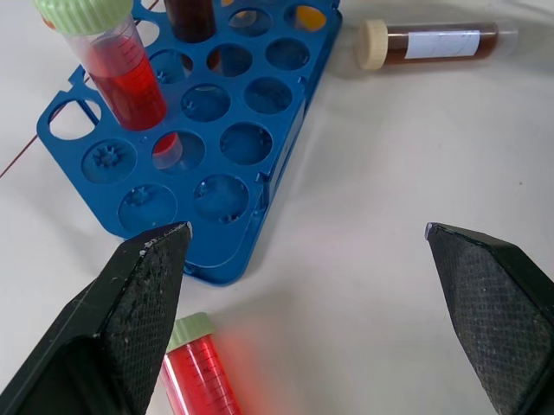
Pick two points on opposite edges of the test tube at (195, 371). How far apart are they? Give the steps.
Real span: about 2.6 cm
Edges: (163, 382), (221, 363)
Span in the image = sqrt((221 - 163)^2 + (382 - 363)^2) = 61 px
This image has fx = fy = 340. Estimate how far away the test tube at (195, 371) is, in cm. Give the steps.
Distance from the camera = focal length * real span / span in the image = 340 * 2.6 / 61 = 14.5 cm
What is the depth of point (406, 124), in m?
0.238
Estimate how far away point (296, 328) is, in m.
0.182
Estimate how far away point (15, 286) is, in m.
0.186
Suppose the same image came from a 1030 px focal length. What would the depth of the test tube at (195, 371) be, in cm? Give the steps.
Distance from the camera = focal length * real span / span in the image = 1030 * 2.6 / 61 = 43.9 cm
